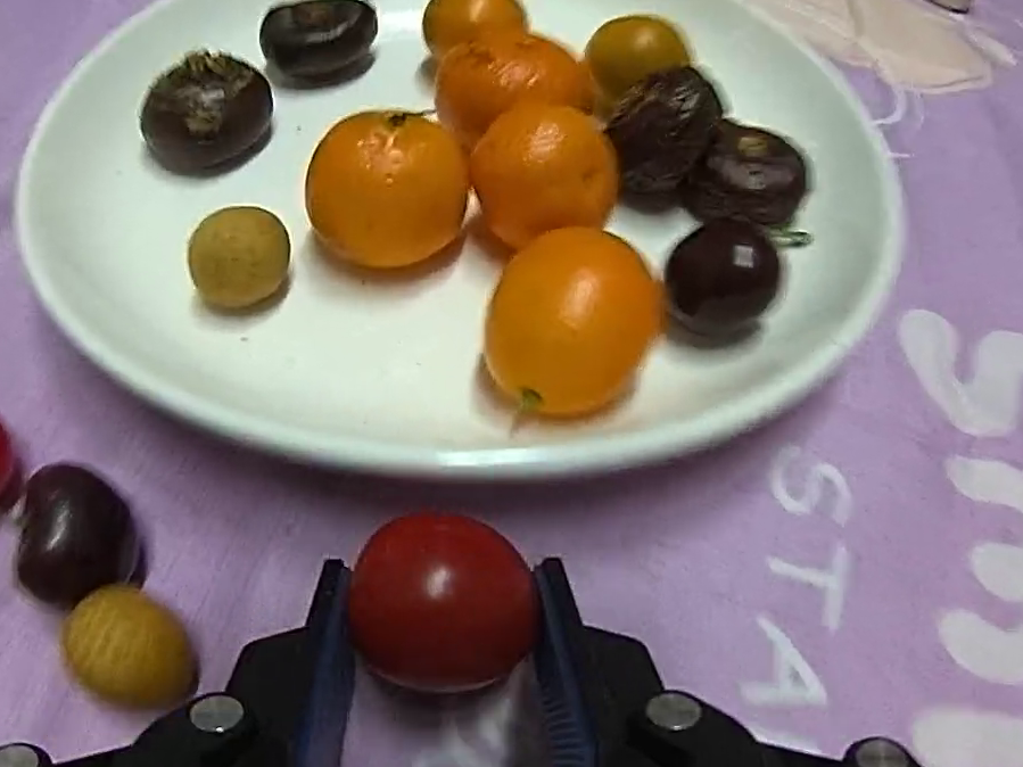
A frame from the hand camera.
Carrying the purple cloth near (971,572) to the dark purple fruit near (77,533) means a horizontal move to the left in the frame.
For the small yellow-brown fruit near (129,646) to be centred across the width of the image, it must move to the right.
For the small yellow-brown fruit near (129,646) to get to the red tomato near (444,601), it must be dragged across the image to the right.
